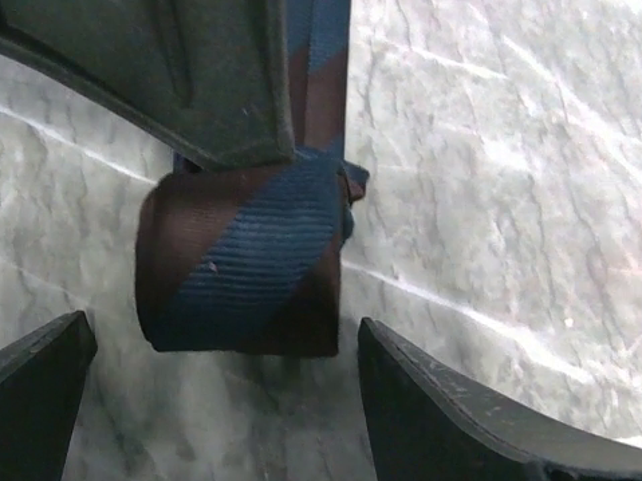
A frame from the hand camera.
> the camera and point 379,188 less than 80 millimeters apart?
no
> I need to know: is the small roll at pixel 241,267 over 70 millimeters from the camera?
yes
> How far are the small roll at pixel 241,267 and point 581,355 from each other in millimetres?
about 106 millimeters
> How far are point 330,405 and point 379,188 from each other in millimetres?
about 64 millimeters
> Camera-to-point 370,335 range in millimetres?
about 137 millimeters
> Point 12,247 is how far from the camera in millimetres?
about 151 millimeters
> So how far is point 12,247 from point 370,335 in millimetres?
about 100 millimeters
